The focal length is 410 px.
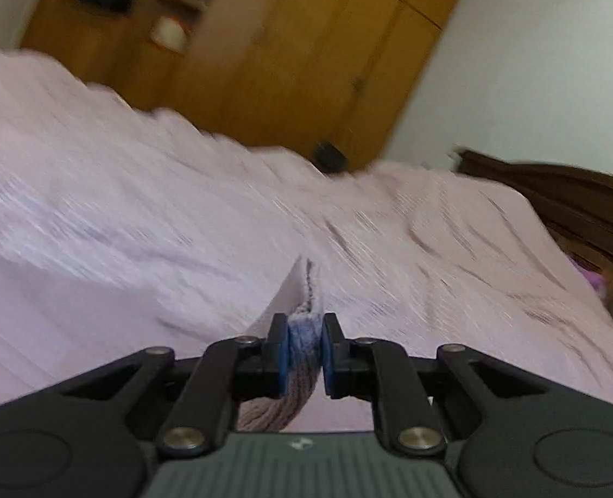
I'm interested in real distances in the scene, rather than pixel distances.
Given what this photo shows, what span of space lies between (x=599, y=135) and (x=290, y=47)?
2212mm

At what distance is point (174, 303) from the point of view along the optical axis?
406mm

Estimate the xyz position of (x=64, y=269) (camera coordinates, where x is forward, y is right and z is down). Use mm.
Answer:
(352, -240, 23)

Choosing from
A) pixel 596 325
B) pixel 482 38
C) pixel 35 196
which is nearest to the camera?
pixel 35 196

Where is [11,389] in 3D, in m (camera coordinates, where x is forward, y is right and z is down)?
(0.205, -0.196, 0.096)

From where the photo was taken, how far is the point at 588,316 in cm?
92.3

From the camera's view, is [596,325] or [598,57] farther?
[598,57]

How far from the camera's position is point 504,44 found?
7.699ft

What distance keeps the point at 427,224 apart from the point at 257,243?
2.742 feet

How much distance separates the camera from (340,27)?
9.226 feet

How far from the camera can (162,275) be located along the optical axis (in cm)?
44.4

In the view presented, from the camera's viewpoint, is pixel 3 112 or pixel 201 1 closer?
pixel 3 112

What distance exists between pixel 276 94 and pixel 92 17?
1.92 meters

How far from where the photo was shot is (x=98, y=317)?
12.56 inches

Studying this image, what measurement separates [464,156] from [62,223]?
2.33 meters

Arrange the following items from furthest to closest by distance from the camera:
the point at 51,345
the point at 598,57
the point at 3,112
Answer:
the point at 598,57 → the point at 3,112 → the point at 51,345

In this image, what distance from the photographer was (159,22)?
266.8 cm

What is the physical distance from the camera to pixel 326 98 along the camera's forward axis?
3012 millimetres

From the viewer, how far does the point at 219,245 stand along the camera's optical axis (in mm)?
609

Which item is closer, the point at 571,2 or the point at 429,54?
the point at 571,2

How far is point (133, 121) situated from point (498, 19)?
2705 millimetres

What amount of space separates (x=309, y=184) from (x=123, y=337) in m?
1.21

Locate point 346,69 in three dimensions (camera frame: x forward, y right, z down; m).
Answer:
(2.961, 0.320, -1.407)
